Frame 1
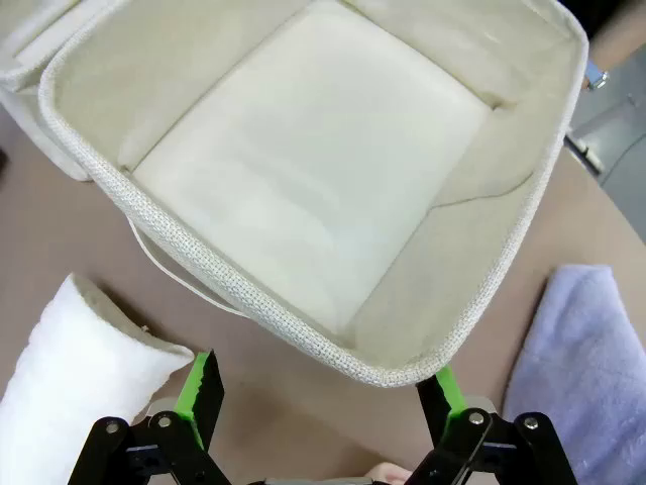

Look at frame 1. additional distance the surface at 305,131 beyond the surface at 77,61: 14.0 centimetres.
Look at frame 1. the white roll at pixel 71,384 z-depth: 15.1 centimetres.
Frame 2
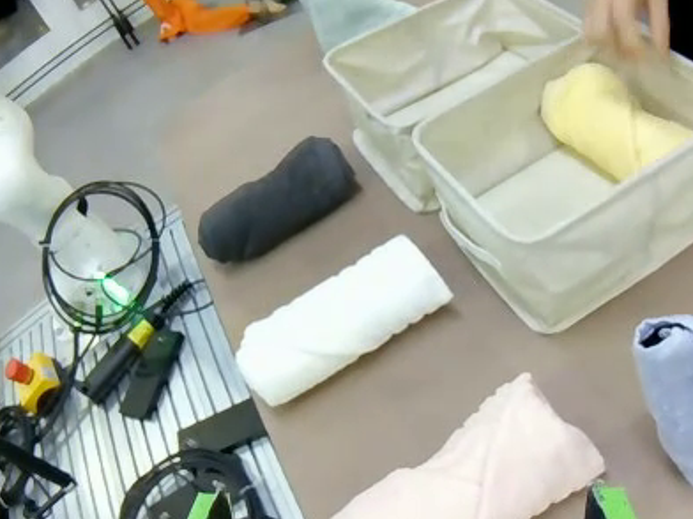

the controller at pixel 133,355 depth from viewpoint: 99.2 centimetres.
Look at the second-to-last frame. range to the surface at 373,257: 26.1 centimetres.
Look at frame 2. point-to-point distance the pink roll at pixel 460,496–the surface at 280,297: 37.6 centimetres.
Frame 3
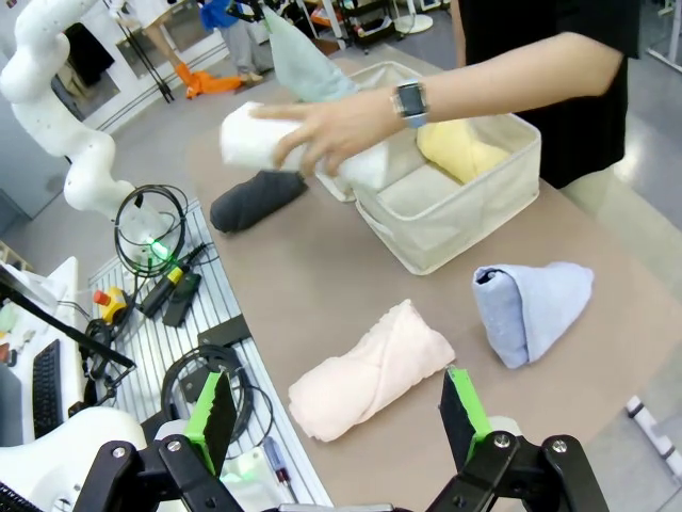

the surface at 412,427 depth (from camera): 49.0 centimetres.
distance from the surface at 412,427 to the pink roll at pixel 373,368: 11.1 centimetres.
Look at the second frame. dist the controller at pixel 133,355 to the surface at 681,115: 85.5 centimetres.
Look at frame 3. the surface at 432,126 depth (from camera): 66.7 centimetres.
